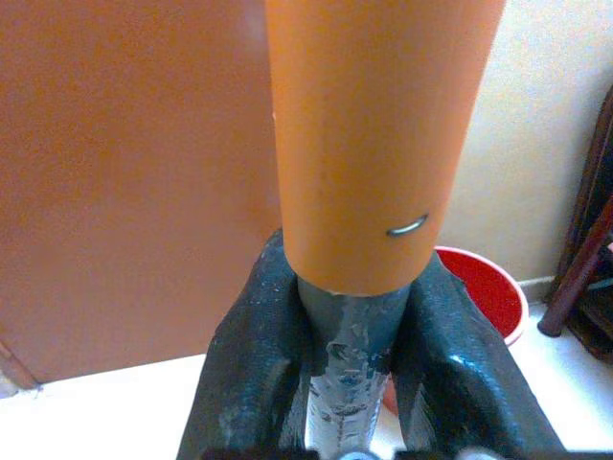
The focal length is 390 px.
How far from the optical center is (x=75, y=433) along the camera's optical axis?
80.5cm

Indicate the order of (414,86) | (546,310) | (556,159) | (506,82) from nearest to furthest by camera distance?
1. (414,86)
2. (506,82)
3. (556,159)
4. (546,310)

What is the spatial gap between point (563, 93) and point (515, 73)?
114 mm

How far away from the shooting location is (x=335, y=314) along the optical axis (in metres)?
0.066

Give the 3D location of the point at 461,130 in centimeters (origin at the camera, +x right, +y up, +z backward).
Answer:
(2.1, 1.4, -5.6)

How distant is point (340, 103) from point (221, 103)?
22.96 inches

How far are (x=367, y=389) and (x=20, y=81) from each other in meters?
0.648

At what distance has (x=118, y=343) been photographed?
86.0 centimetres

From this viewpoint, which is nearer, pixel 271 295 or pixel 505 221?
pixel 271 295

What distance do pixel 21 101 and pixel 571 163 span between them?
3.169ft

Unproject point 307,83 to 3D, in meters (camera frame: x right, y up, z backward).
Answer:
(0.000, 0.019, -0.051)

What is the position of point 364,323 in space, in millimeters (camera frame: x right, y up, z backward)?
(9, -15, -66)

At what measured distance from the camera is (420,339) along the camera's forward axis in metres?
0.065

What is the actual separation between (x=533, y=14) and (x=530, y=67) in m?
0.082

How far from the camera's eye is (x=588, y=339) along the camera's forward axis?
2.962 ft

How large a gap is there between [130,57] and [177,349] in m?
0.636

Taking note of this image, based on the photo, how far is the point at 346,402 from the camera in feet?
0.280

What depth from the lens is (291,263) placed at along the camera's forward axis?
65mm

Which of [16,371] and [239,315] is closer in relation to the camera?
[239,315]

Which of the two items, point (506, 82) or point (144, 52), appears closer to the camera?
point (144, 52)

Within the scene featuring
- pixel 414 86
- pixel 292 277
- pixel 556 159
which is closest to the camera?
pixel 414 86

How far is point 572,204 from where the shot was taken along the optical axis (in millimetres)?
858

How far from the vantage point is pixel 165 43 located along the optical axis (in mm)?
529
